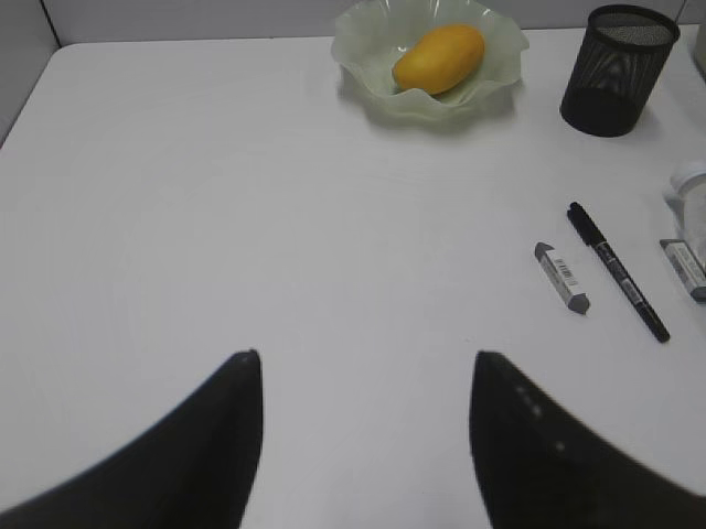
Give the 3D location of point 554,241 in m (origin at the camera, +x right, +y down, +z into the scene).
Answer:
(0.171, -0.003, 0.462)

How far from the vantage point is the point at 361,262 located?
1.456 ft

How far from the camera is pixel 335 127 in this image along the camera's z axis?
0.562 meters

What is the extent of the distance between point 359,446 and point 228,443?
269 millimetres

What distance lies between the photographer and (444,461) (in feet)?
1.118

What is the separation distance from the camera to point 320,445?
0.346 metres

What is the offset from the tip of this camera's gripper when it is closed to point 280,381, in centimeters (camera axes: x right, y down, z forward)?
(-5.3, 5.9, 25.4)

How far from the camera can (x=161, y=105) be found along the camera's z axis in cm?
58.2

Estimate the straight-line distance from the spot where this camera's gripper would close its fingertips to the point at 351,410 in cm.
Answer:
25.3

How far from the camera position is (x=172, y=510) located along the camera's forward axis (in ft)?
0.224

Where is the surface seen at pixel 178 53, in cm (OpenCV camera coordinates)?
(-20.8, -22.8, 65.0)

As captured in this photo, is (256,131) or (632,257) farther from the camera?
(256,131)

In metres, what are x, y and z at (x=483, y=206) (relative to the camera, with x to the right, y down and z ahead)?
(0.117, -0.035, 0.488)

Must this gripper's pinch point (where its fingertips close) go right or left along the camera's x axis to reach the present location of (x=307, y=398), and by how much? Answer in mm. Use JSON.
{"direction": "left", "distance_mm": 34}

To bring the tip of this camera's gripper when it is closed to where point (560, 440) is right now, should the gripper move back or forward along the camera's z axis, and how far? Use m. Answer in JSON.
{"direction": "back", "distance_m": 0.038}

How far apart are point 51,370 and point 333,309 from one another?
20.0 centimetres

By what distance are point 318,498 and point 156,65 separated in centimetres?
51.6

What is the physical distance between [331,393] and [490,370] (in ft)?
0.910

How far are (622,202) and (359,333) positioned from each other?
0.278 meters

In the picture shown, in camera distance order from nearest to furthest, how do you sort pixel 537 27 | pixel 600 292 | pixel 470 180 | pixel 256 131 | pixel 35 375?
1. pixel 35 375
2. pixel 600 292
3. pixel 470 180
4. pixel 256 131
5. pixel 537 27

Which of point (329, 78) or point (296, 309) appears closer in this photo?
point (296, 309)

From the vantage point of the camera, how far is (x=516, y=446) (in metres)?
0.090

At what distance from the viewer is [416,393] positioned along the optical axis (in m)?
0.369

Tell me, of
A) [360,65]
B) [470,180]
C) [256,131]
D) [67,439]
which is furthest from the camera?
[360,65]

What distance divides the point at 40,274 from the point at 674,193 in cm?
55.2

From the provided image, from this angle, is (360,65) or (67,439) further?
(360,65)

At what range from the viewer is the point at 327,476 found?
0.334 m
